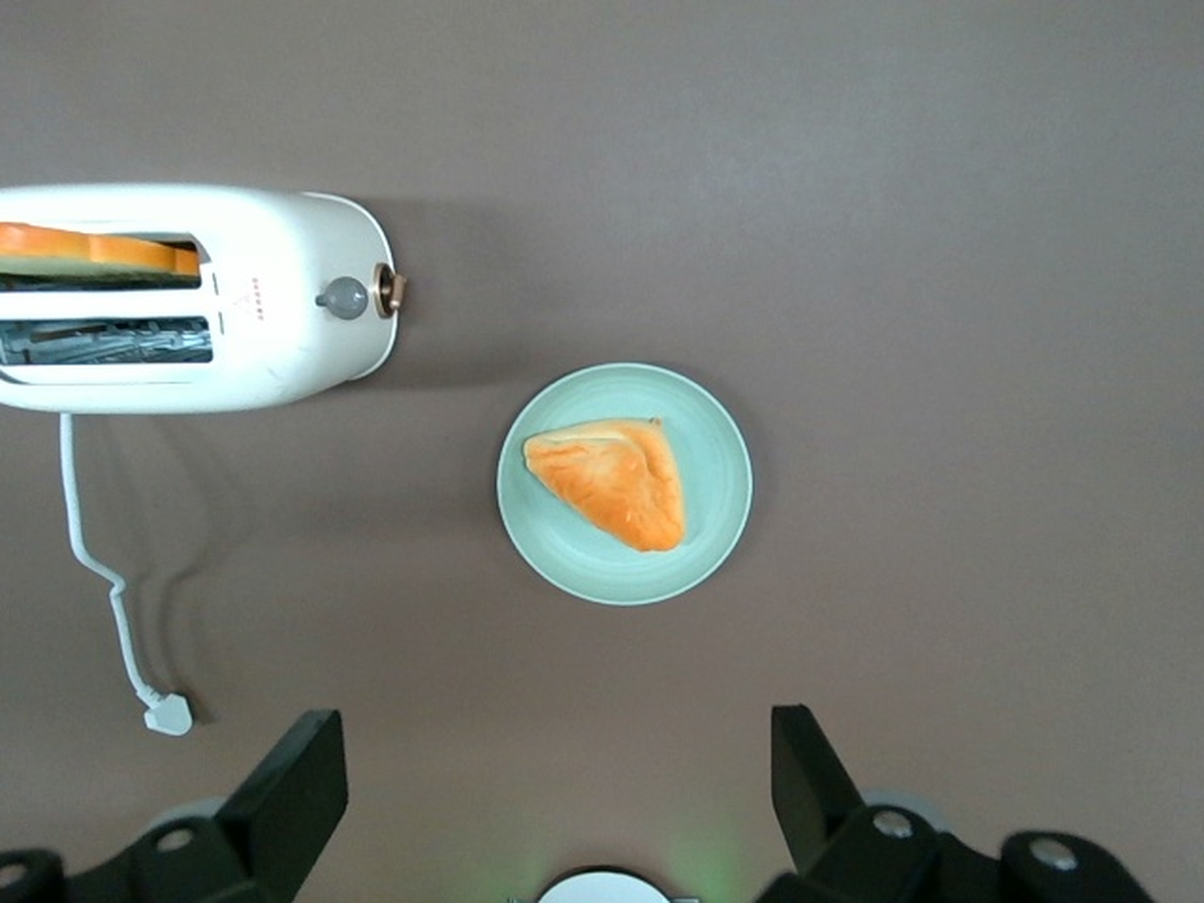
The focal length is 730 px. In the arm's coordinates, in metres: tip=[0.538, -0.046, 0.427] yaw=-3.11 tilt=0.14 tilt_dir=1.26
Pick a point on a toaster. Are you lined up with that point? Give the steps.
Toaster: at (189, 298)
Going straight down, the gripper lands at: (625, 381)
Offset right in the image ≈ -0.240 m
Offset up in the image ≈ 0.077 m
Image right, in the arm's axes = (cos(yaw), sin(yaw)) = (cos(-3.11), sin(-3.11)) = (-1.000, -0.032)
Image up, in the arm's axes = (-sin(yaw), cos(yaw)) = (0.032, -1.000)
Move = offset right · image right + offset up · image up = -0.240 · (-1.000, -0.032) + 0.077 · (0.032, -1.000) = (0.242, -0.069) m
Goal = tip + move = (0.538, -0.046) + (0.242, -0.069) = (0.780, -0.115) m
Distance to move = √(0.242² + (-0.069)²) = 0.252 m
Lined up (within 0.02 m)? 0.252 ≥ 0.02, so no
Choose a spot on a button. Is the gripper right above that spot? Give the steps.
Button: at (345, 298)
Going straight down, the gripper lands at: (625, 381)
Offset right in the image ≈ -0.154 m
Offset up in the image ≈ 0.074 m
Image right, in the arm's axes = (cos(yaw), sin(yaw)) = (cos(-3.11), sin(-3.11)) = (-1.000, -0.032)
Image up, in the arm's axes = (-sin(yaw), cos(yaw)) = (0.032, -1.000)
Move = offset right · image right + offset up · image up = -0.154 · (-1.000, -0.032) + 0.074 · (0.032, -1.000) = (0.156, -0.069) m
Goal = tip + move = (0.538, -0.046) + (0.156, -0.069) = (0.694, -0.115) m
Distance to move = √(0.156² + (-0.069)²) = 0.171 m
Lined up (within 0.02 m)? 0.171 ≥ 0.02, so no
